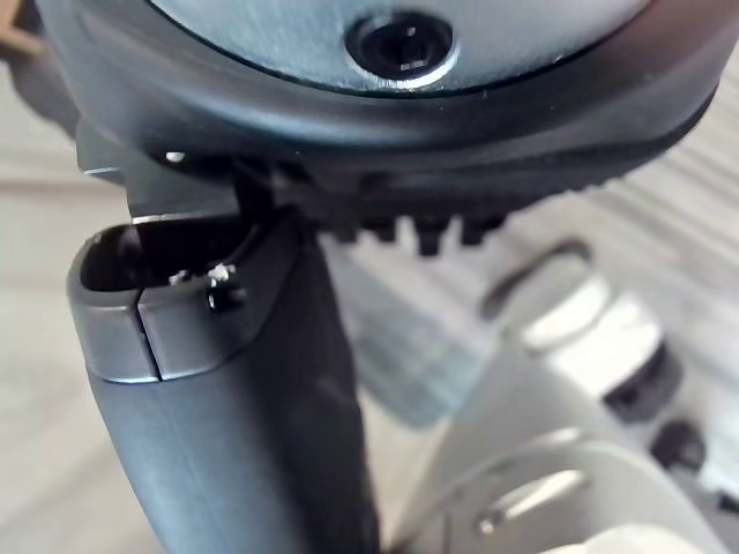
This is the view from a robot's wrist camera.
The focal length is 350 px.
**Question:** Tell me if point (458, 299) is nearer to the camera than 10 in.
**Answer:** No.

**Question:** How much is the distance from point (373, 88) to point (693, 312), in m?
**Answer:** 0.642 m.

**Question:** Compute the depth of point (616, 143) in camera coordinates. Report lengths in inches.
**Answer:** 2.4 in.

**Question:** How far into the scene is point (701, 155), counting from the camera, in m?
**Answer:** 0.462 m.

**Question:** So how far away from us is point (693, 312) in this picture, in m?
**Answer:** 0.499 m.

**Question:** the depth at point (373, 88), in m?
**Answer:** 0.054 m.

